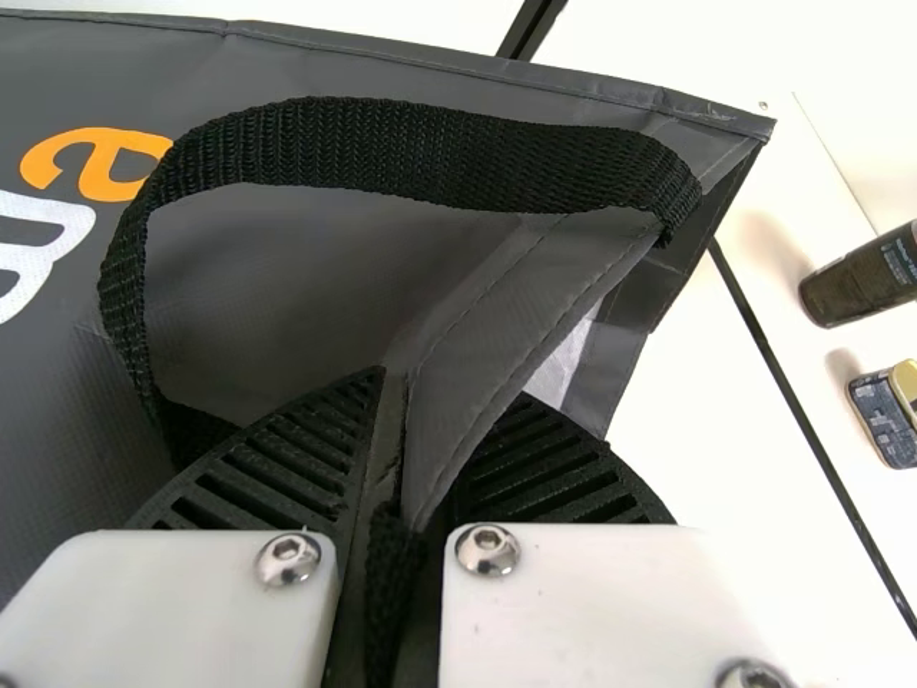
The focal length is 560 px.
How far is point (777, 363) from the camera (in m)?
0.54
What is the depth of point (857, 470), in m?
0.53
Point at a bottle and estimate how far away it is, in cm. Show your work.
Pixel: (874, 278)
Edges: (854, 251), (883, 310)
Size in pixels = √((883 − 854)² + (310 − 251)²) = 66 px
True size ≈ 6.3 cm
Distance = focal length × true size / size in pixels = 560 × 6.3 / 66 = 53.5 cm
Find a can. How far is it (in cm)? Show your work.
Pixel: (883, 397)
Edges: (882, 370), (882, 460)
Size in pixels = 460 − 370 = 90 px
True size ≈ 9.0 cm
Distance = focal length × true size / size in pixels = 560 × 9.0 / 90 = 56.0 cm
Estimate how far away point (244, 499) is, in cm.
8.8
